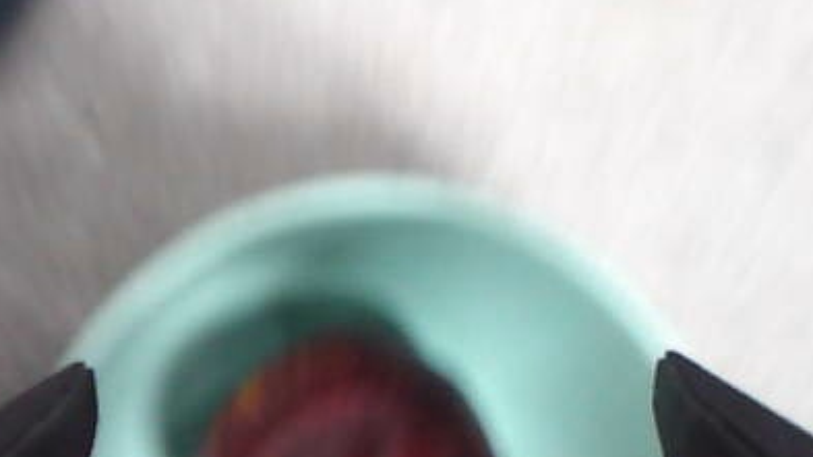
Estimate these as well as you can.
### teleop check: sideways distance from claw to the teal bowl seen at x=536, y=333 (centimetres)? Count left as positive.
-3.1

